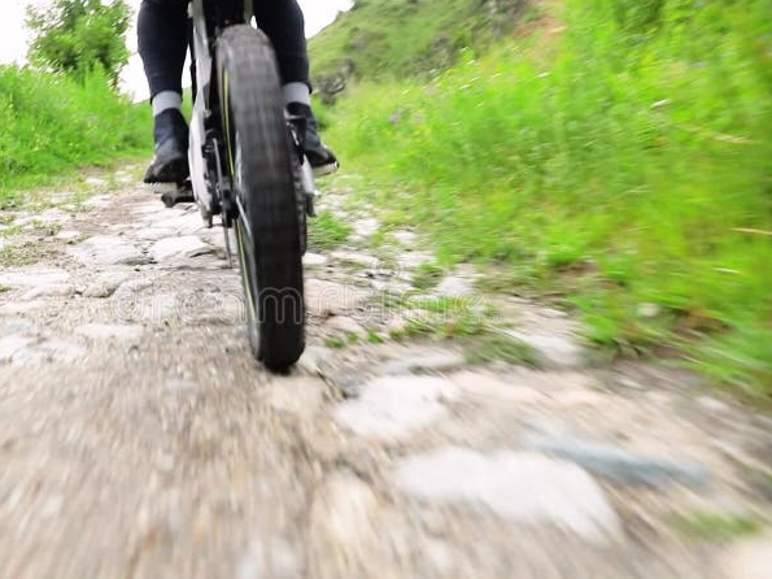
Prompt: What's the depth of the white stone located at (514, 488) in this frame? (in m)
Response: 0.782

Prompt: Is the spot at (278, 155) more distant from the camera than 0.79 m? (Y/N)
Response: Y

Prompt: From the camera, how far is the spot at (709, 300)? (in m)
Response: 1.110

Prompt: Measure the straight-line distance from the spot at (278, 155) to the white stone located at (514, 488). (in m)
Response: 0.558

